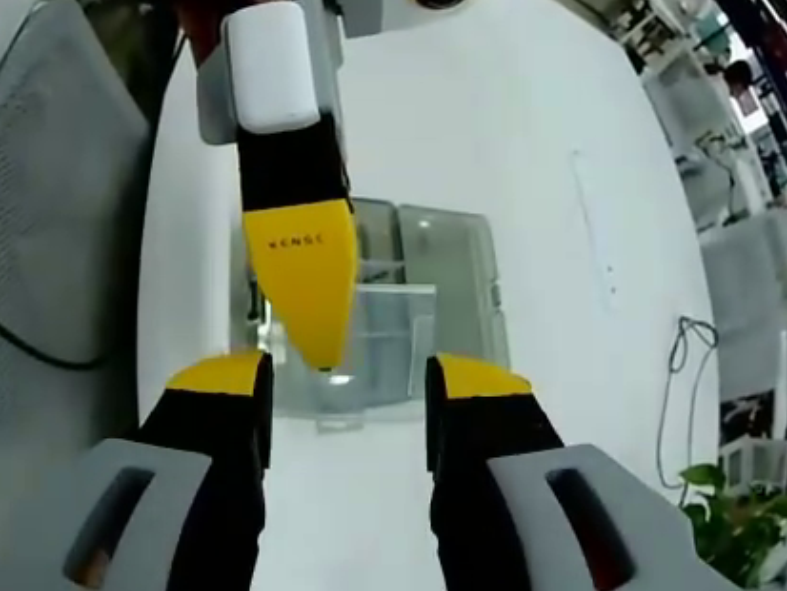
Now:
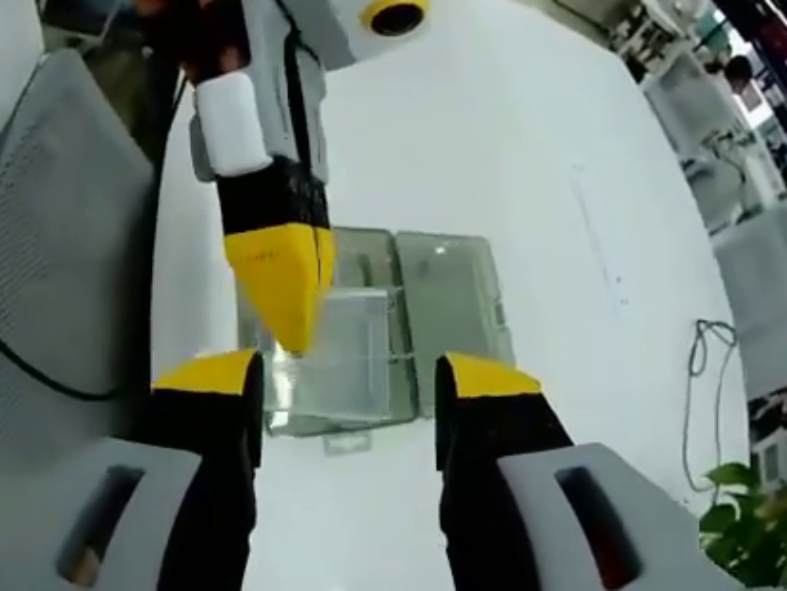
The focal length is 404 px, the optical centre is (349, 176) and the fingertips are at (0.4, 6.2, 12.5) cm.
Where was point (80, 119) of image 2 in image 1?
[76, 70]
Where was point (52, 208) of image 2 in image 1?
[41, 163]
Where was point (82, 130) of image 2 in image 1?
[77, 82]
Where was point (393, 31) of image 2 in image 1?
[438, 4]
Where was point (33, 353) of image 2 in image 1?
[16, 320]
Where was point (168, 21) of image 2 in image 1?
out of view
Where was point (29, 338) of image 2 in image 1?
[12, 303]
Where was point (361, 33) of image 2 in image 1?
[401, 1]
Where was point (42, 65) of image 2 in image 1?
[36, 13]
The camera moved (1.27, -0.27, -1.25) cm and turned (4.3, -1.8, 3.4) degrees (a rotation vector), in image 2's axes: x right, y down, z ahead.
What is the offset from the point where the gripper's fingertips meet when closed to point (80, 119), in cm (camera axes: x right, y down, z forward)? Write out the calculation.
Match in image 1: (76, 70)
Lens distortion: too large to triangulate
Depth ≈ 22.1 cm
Right of the camera ≈ -17.6 cm
Down from the camera ≈ -3.8 cm
Offset = (right, down, depth) - fingertips = (-17.6, -3.8, 22.1) - (0.4, 6.2, 12.5) = (-18.0, -10.0, 9.6) cm
Would closing now pinch that exact spot? no
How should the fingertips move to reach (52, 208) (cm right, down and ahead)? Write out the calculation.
Match in image 1: (41, 163)
Lens distortion: too large to triangulate
Depth ≈ 19.2 cm
Right of the camera ≈ -17.7 cm
Down from the camera ≈ 1.9 cm
Offset = (right, down, depth) - fingertips = (-17.7, 1.9, 19.2) - (0.4, 6.2, 12.5) = (-18.1, -4.3, 6.7) cm
Would closing now pinch that exact spot? no
